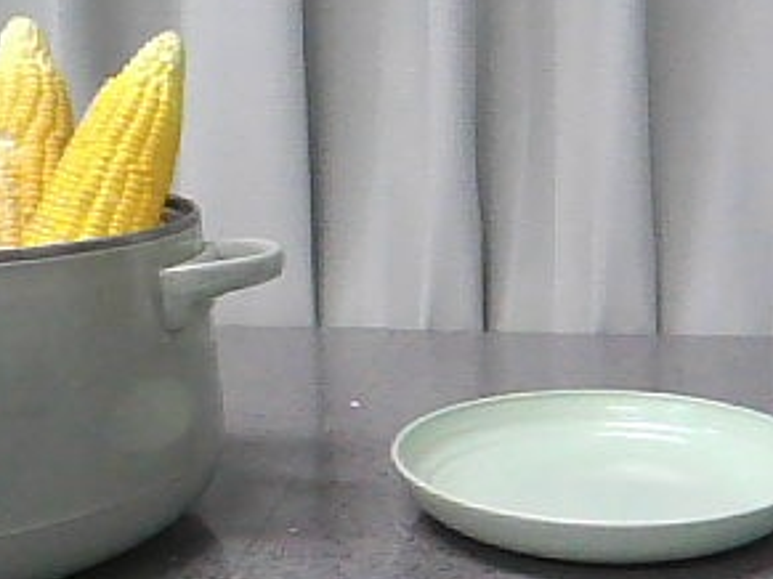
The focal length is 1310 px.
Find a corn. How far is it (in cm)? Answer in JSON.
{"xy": [112, 179], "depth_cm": 54.7}
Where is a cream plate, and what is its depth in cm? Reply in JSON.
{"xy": [583, 476], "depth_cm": 62.5}
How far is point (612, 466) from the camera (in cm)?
63.7
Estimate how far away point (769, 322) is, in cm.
97.4
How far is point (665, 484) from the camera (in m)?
0.615
